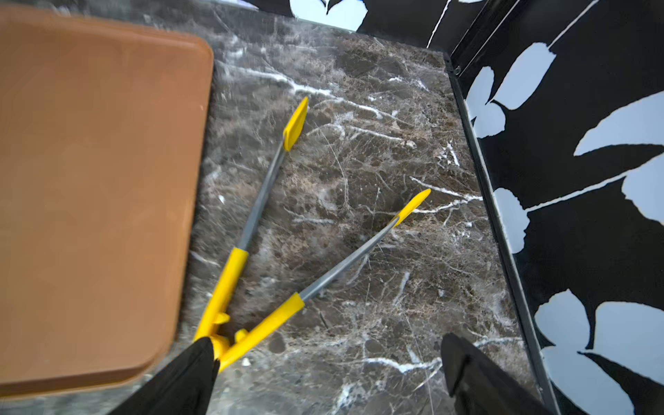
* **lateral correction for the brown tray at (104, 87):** Left
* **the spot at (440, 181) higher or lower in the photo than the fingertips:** Higher
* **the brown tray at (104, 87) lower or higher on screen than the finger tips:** Higher
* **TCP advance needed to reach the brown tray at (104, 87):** 241 mm
